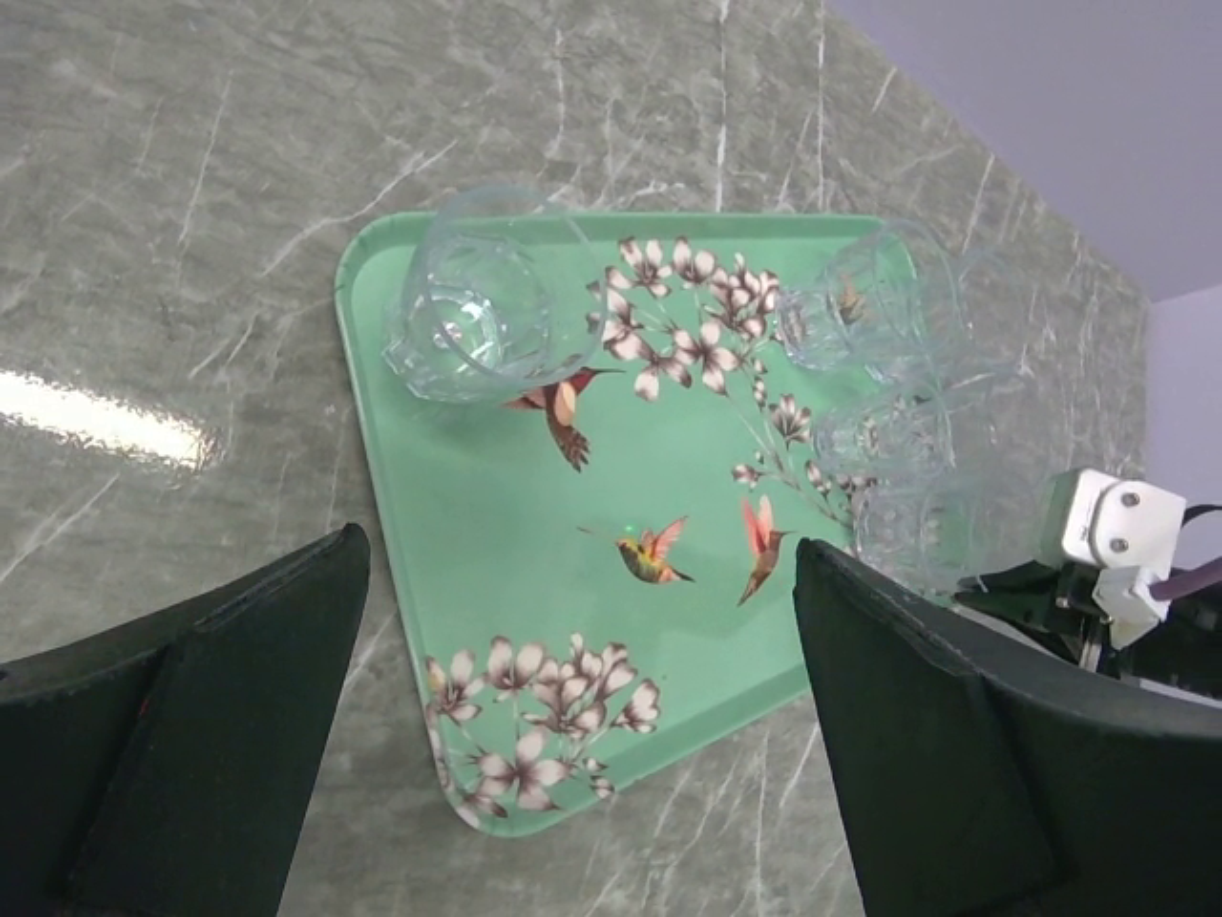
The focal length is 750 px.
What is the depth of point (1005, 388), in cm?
66.8
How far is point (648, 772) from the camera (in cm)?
40.0
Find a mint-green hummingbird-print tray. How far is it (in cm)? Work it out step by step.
Location: (600, 610)
Endpoints: (606, 215), (611, 793)
Apparent size = sqrt((611 - 606)**2 + (793 - 215)**2) = 578 px
Physical size ~ 31.8 cm
Distance = focal length * physical size / apparent size = 750 * 31.8 / 578 = 41.3 cm
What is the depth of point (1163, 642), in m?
0.335
